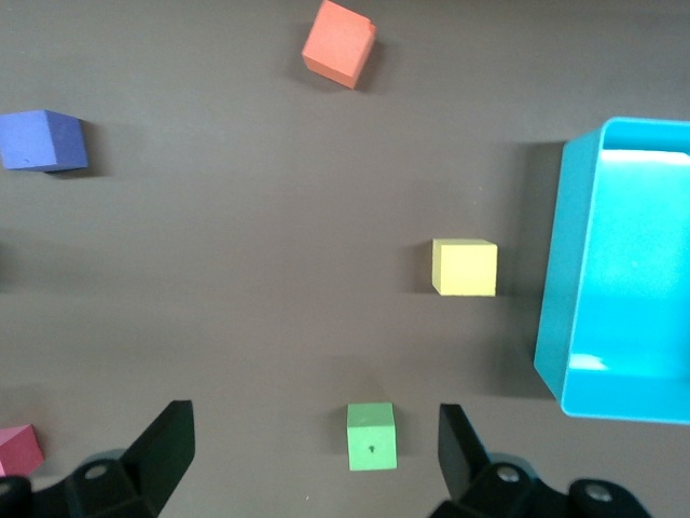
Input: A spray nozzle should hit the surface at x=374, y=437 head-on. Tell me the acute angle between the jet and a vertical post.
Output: 1 deg
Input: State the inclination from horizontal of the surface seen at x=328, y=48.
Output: 1 deg
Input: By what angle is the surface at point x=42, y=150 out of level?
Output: 1 deg
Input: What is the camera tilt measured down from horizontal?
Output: 80 deg
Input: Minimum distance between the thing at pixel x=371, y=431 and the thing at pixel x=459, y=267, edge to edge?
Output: 17.3 cm
